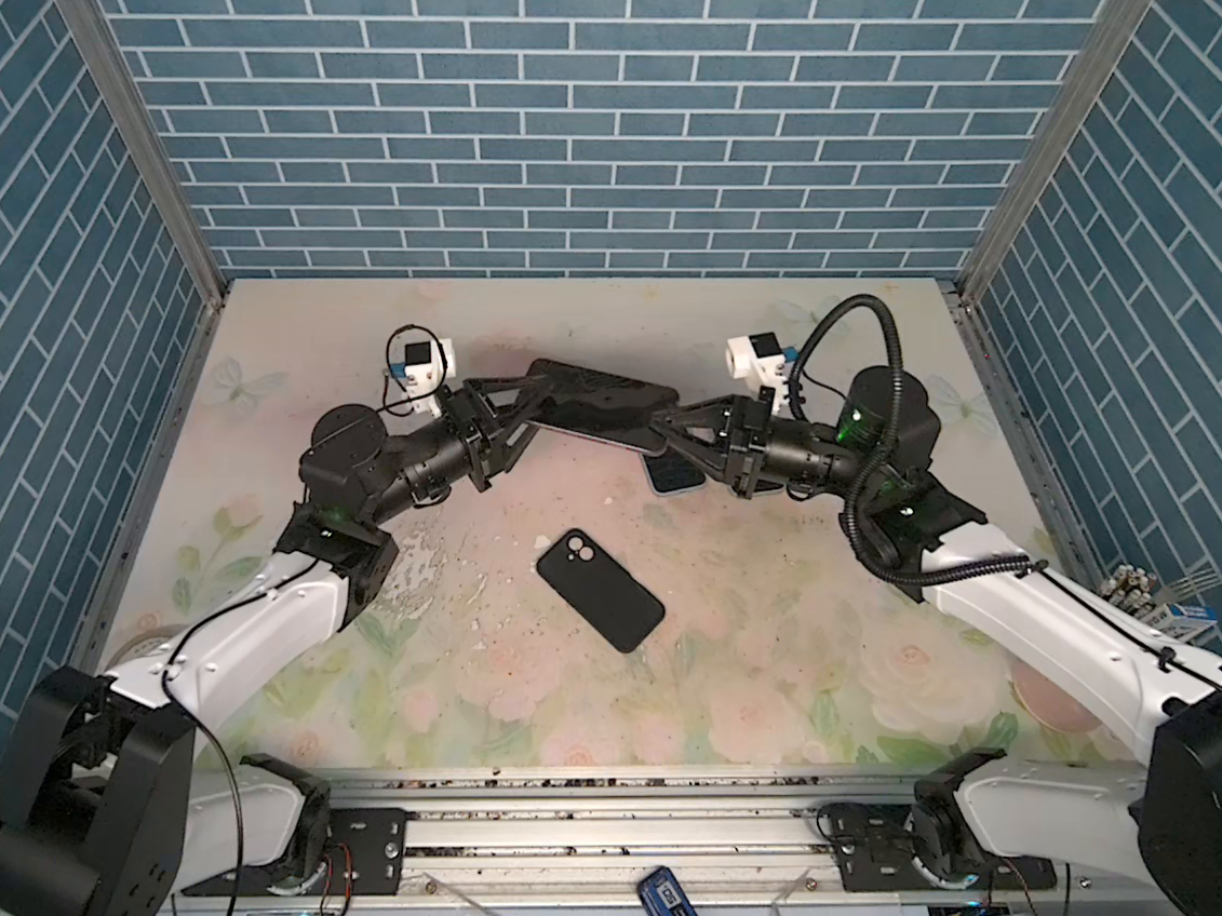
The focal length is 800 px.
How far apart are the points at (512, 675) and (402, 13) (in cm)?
76.8
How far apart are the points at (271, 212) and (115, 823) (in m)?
0.902
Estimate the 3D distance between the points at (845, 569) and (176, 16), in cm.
102.9
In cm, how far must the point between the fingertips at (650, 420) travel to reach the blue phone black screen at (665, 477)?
30.4
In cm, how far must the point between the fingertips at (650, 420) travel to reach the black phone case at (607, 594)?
30.3
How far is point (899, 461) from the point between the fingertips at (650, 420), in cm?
21.2
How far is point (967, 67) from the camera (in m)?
0.991
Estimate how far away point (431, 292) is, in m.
1.236
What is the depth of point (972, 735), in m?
0.825
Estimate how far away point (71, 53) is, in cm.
93.3
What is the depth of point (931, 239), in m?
1.216
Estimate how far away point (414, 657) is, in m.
0.877
